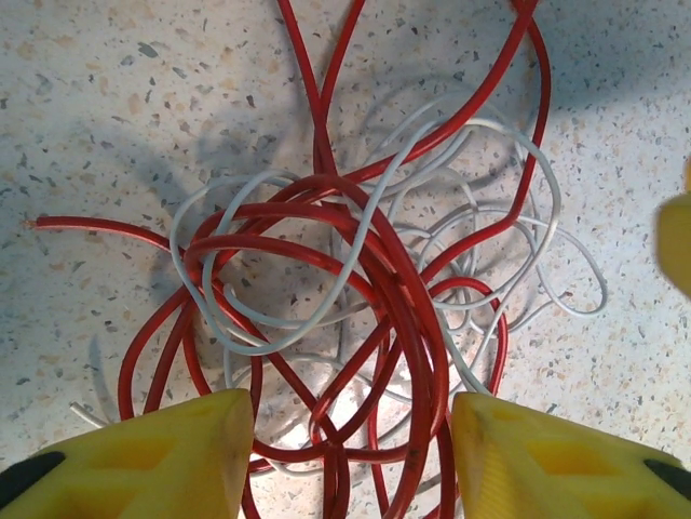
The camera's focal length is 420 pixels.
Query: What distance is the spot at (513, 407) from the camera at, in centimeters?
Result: Roughly 8.1 cm.
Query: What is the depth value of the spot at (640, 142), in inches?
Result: I'd say 6.7 in.
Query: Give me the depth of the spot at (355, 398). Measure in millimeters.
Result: Its depth is about 138 mm.
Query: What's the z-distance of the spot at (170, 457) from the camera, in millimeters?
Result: It's roughly 65 mm from the lens.
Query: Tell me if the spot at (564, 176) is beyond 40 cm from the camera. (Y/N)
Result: N
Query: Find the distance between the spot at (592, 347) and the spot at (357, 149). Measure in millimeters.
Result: Looks like 125 mm.
